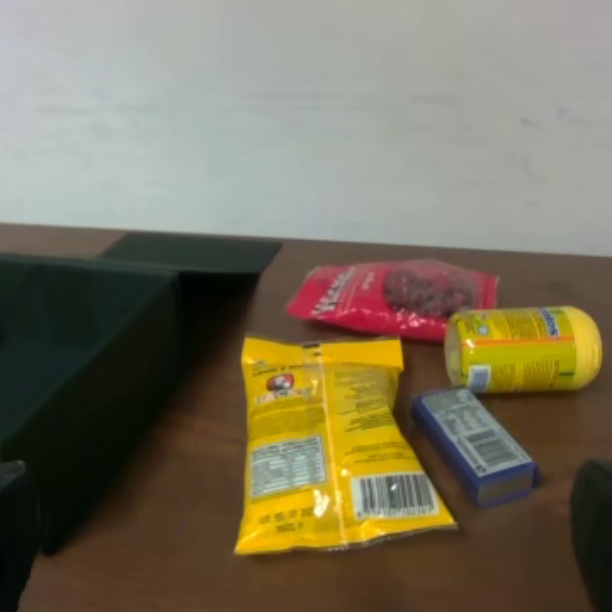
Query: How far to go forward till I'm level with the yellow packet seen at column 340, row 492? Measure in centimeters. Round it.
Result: 15 centimeters.
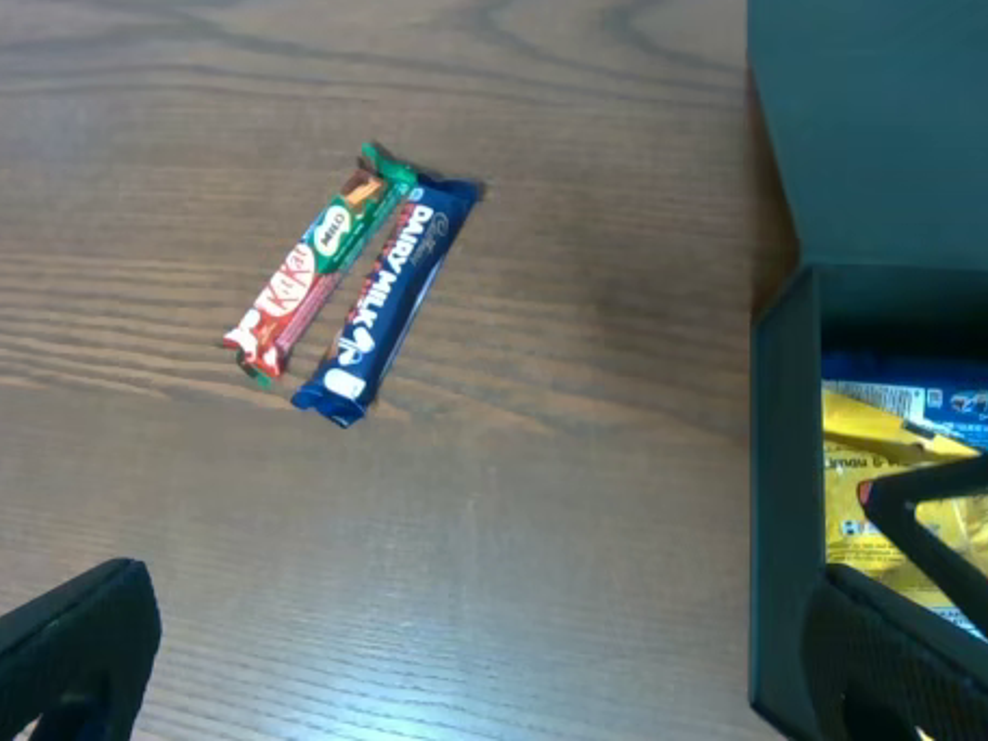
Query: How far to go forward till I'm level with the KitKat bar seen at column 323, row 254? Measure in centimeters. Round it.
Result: 29 centimeters.
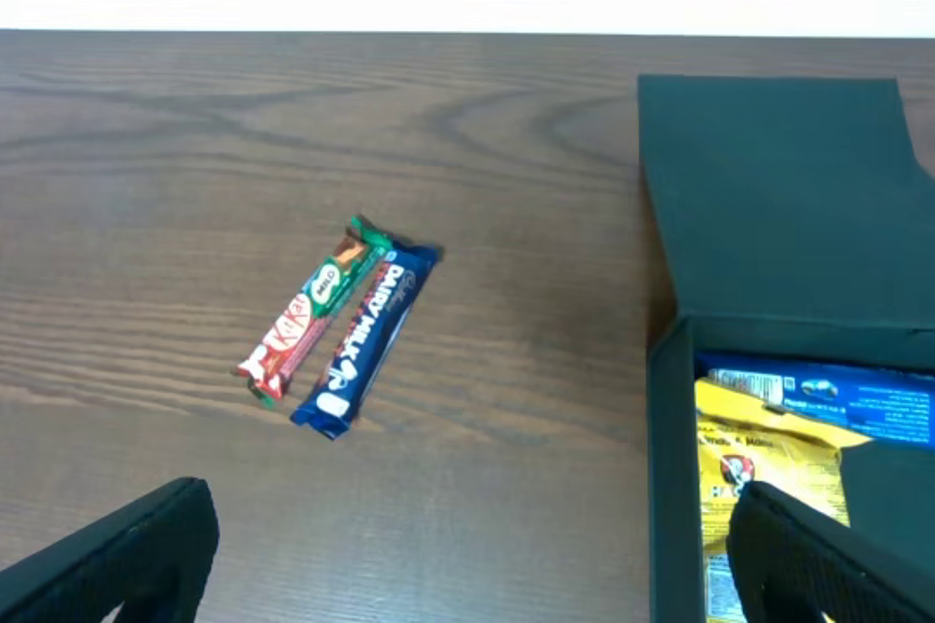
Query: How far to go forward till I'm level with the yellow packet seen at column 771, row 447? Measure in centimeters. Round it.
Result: 17 centimeters.
